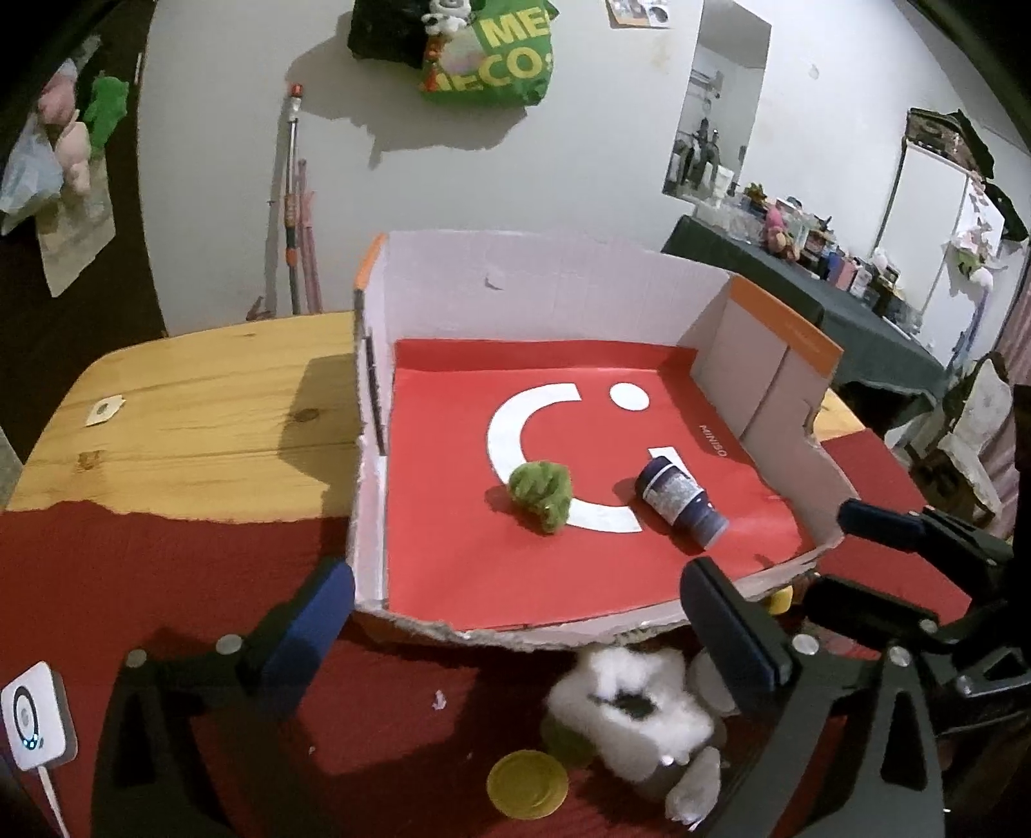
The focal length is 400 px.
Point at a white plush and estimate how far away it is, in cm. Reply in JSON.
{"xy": [628, 706], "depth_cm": 11.6}
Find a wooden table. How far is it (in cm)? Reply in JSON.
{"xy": [192, 413], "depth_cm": 23.7}
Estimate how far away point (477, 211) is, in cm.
103.0
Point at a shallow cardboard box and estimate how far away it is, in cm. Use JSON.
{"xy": [547, 284], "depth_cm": 26.9}
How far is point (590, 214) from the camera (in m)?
1.088
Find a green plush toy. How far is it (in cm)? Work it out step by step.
Location: (540, 496)
Opposite edges: (519, 465), (568, 512)
Apparent span = √((568 − 519)² + (512 − 465)²) = 68 px
Physical span ≈ 3.5 cm
Depth = focal length × physical span ÷ apparent span = 400 × 3.5 ÷ 68 = 20.6 cm
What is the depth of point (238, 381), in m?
0.271
